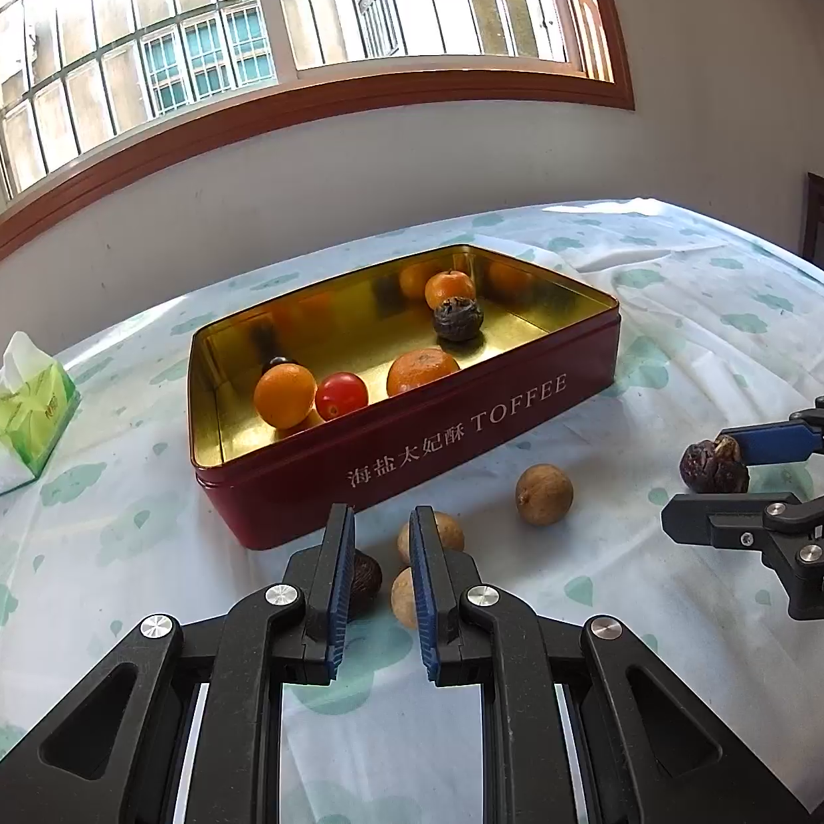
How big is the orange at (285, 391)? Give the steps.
Physical span ≈ 3.8 cm
Edge pixels: (269, 425), (299, 365)
Apparent span = √((299 - 269)² + (425 - 365)²) = 67 px
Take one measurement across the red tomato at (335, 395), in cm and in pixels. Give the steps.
Physical span ≈ 2.9 cm
Edge pixels: (315, 403), (365, 384)
Apparent span = √((365 - 315)² + (403 - 384)²) = 53 px
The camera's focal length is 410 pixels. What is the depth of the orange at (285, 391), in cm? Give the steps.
Distance from the camera = focal length · physical span / apparent span = 410 · 3.8 / 67 = 23.3 cm
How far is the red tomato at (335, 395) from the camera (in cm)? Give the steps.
Distance from the camera = focal length · physical span / apparent span = 410 · 2.9 / 53 = 22.4 cm
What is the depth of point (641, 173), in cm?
72.5
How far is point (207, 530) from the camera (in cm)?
18.6
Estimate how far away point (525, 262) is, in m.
0.264
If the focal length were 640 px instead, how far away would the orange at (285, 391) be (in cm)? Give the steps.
Distance from the camera = focal length · physical span / apparent span = 640 · 3.8 / 67 = 36.3 cm
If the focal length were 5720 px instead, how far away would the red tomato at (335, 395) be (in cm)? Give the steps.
Distance from the camera = focal length · physical span / apparent span = 5720 · 2.9 / 53 = 313.0 cm
